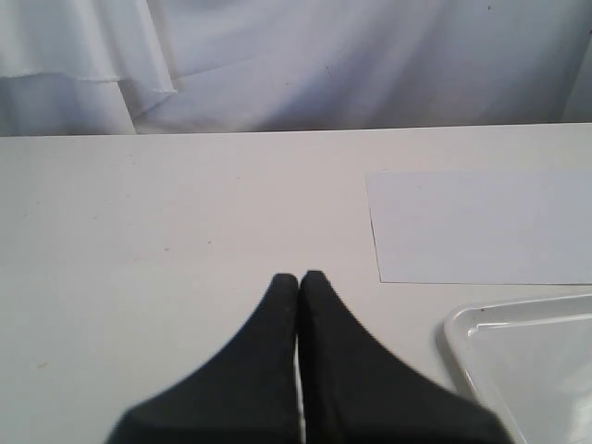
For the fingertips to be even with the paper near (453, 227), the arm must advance 0.352 metres.
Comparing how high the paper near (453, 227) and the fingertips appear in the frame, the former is higher.
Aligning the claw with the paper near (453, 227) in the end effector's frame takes 0.170 metres to the right and 0.127 metres down.
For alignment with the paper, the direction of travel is right.
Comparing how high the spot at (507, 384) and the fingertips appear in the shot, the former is lower.
